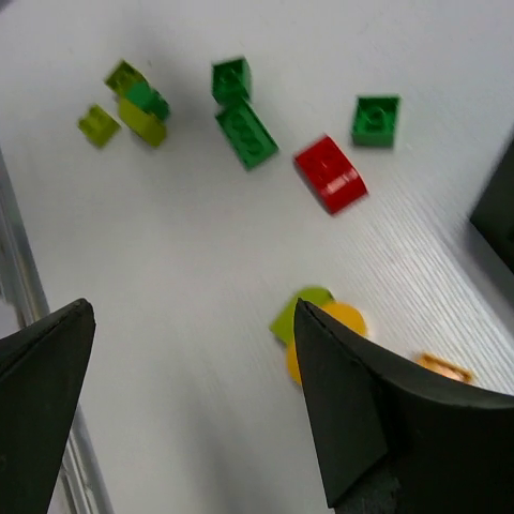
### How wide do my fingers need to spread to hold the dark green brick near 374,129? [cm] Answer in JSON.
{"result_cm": 3.1}

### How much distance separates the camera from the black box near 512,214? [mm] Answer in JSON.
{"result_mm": 230}

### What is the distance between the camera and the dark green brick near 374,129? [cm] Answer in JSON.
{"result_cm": 31.8}

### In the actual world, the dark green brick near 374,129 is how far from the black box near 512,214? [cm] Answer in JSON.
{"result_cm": 12.3}

